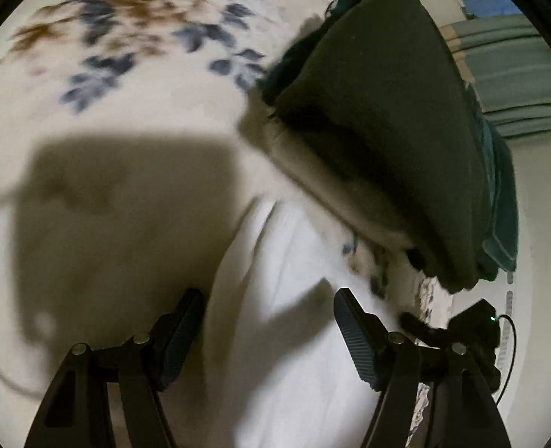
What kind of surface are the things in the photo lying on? They are lying on a pale fabric with a blue floral print.
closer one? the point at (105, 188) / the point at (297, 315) The point at (105, 188).
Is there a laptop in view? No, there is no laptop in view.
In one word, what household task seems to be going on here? Laundry
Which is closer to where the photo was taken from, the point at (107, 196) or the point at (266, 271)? The point at (107, 196).
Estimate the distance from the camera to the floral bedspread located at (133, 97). Approx. 8.5 cm.
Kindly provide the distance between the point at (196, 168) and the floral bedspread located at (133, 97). Approx. 5.0 cm.
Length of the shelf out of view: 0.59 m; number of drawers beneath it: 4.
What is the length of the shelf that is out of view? 0.59 m
